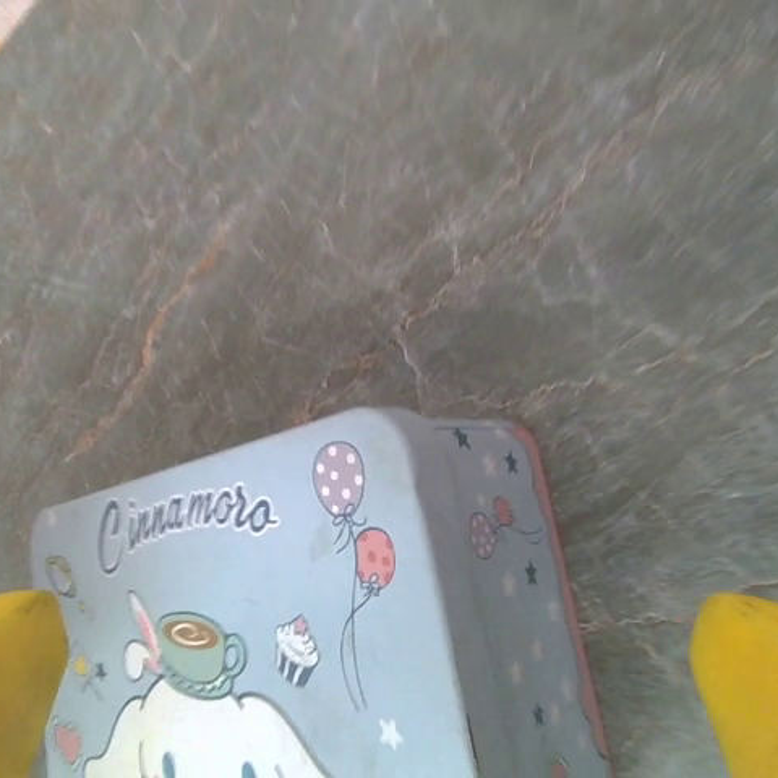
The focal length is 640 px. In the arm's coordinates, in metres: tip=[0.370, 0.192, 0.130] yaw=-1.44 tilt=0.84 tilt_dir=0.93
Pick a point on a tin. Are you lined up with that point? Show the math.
Tin: pixel (337, 632)
Spot straight below the gripper: (623, 534)
Offset right in the picture: about -0.040 m
Offset up in the picture: about -0.017 m
Picture right, in the arm's axes = (cos(yaw), sin(yaw)) = (cos(-1.44), sin(-1.44)) = (0.130, -0.991)
Picture up, in the arm's axes = (-sin(yaw), cos(yaw)) = (0.991, 0.130)
Move = offset right * picture right + offset up * picture up = -0.040 * (0.130, -0.991) + (-0.017) * (0.991, 0.130) = (-0.022, 0.037) m
New position = tip + move = (0.370, 0.192) + (-0.022, 0.037) = (0.348, 0.229) m
Length of the move = sqrt((-0.022)^2 + 0.037^2) = 0.043 m
Lined up (within 0.02 m)? 0.043 >= 0.02, so no
